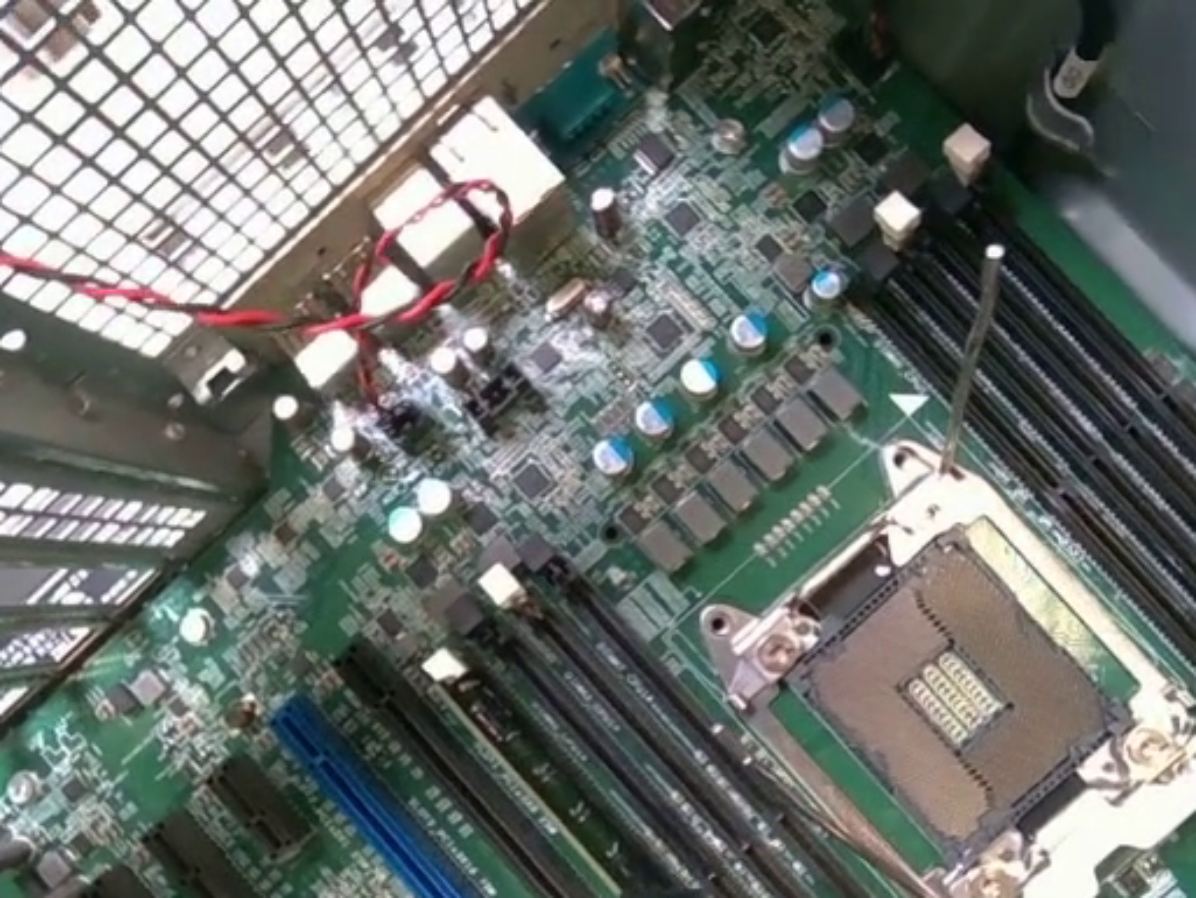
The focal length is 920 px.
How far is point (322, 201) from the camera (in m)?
0.181
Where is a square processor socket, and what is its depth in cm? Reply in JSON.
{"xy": [954, 693], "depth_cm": 20.8}
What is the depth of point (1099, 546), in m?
0.203
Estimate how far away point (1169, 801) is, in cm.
19.5
